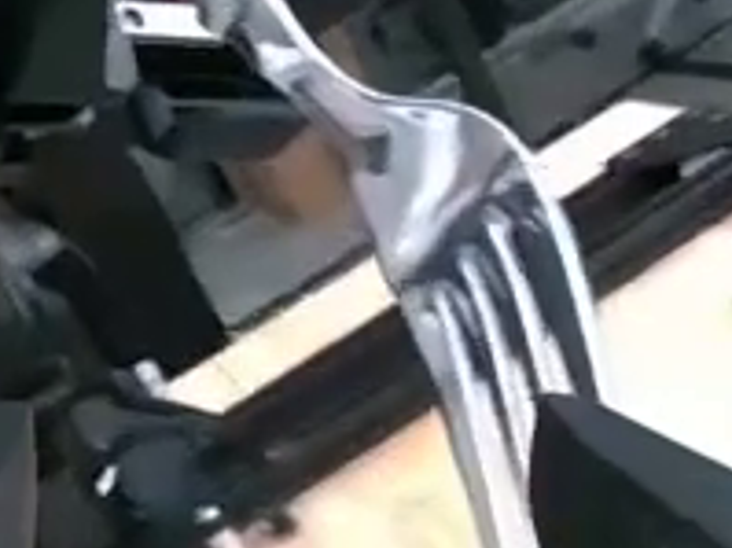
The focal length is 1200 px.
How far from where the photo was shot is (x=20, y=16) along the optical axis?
0.237m

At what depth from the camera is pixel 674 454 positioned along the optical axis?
9.6 cm

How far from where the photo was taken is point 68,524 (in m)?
0.495

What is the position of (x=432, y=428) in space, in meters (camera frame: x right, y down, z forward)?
(0.026, 0.066, 0.529)

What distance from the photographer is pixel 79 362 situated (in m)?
0.522

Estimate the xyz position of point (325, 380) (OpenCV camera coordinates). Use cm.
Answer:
(-2.2, 5.1, 57.7)

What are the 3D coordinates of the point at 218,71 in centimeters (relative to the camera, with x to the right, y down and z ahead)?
(-3.7, -5.0, 29.3)

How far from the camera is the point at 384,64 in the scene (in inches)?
137.95

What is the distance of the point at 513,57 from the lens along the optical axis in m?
3.481

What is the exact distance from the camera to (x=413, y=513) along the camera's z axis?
48.3 cm

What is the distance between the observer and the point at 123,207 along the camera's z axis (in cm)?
83.5

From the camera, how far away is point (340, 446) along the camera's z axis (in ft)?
1.750
